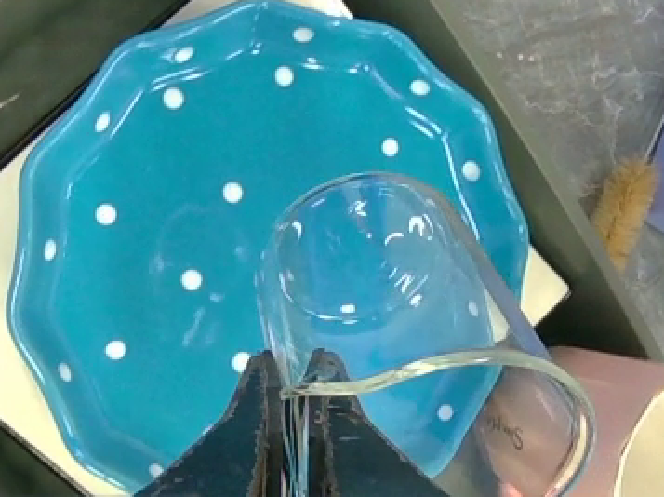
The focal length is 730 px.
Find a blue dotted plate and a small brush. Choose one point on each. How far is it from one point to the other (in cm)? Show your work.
Blue dotted plate: at (159, 187), depth ≈ 26.2 cm
Small brush: at (629, 188), depth ≈ 39.1 cm
Offset across the image ≈ 22.7 cm
Depth offset = 39.1 − 26.2 = 12.9 cm
Total distance = √(offset across the image² + depth offset²) = √(22.7² + 12.9²) = 26.1 cm
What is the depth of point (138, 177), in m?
0.26
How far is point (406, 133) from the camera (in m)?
0.29
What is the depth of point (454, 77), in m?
0.30
